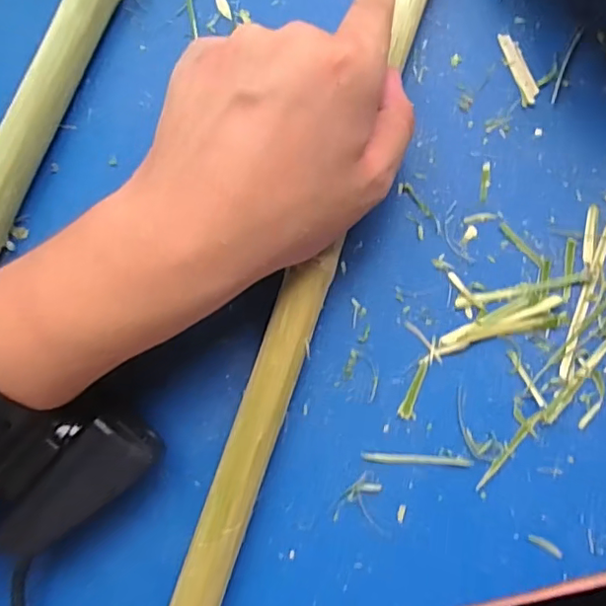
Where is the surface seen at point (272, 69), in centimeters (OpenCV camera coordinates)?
(-1.0, -8.9, 21.0)

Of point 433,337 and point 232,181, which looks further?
point 433,337

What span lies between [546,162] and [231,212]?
15.6cm

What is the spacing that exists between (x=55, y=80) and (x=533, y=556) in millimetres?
317

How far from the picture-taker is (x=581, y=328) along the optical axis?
0.247 metres

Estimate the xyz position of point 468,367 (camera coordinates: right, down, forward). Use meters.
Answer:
(0.077, 0.029, 0.253)

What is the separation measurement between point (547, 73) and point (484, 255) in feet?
0.318

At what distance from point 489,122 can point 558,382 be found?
128mm

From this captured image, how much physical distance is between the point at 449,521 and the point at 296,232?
145 mm

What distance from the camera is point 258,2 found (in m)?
0.289

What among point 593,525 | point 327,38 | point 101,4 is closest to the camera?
point 327,38

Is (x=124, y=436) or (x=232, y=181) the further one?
(x=124, y=436)

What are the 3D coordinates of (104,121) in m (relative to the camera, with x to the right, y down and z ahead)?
(-0.101, -0.096, 0.300)

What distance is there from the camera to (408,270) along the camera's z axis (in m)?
0.263

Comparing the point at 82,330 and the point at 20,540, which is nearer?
the point at 82,330

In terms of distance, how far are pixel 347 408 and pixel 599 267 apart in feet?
0.438

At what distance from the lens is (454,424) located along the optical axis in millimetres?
252

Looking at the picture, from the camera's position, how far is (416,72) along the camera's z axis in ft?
0.890

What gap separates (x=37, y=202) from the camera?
29.7 cm

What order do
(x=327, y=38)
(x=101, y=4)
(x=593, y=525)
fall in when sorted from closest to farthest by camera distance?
(x=327, y=38)
(x=593, y=525)
(x=101, y=4)

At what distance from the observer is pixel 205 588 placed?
0.246 m

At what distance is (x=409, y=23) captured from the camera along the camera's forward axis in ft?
0.842

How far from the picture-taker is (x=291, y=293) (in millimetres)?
251
